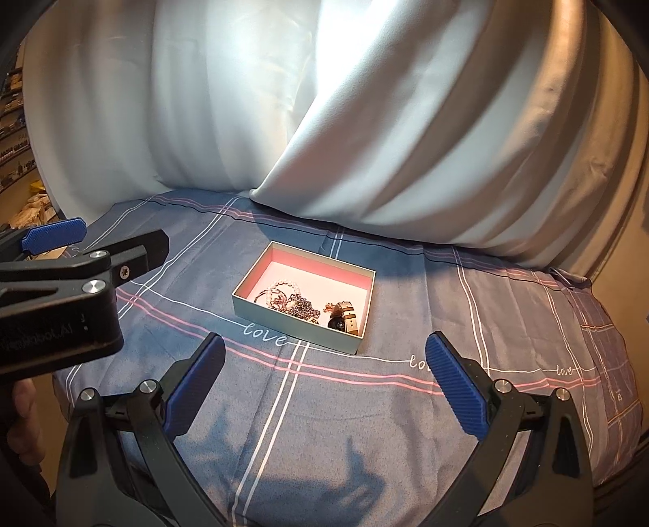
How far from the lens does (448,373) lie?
0.296 ft

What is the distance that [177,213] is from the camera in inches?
23.13

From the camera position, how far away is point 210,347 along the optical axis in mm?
96

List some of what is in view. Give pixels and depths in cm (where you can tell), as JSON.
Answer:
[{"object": "watch", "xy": [344, 318]}, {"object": "open box", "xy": [296, 322], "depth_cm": 34.2}]

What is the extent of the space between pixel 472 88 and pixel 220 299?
56.2 cm

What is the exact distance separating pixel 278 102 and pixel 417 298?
0.492m

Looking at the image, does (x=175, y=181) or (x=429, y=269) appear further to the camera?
(x=175, y=181)

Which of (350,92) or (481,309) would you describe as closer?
(350,92)

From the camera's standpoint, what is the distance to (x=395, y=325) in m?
0.404

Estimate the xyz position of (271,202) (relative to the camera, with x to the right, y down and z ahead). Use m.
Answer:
(-0.121, -0.137, 0.558)

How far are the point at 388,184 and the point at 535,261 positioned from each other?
0.584 metres

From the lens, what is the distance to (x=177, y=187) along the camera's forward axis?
0.681 metres

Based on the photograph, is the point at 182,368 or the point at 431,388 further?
the point at 431,388

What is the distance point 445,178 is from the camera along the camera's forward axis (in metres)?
0.405

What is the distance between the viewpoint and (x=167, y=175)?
62.9 centimetres

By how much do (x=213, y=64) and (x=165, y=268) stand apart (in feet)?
1.370

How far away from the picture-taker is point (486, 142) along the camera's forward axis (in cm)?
33.7

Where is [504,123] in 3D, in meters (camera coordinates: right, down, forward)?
(0.317, -0.242, 0.300)
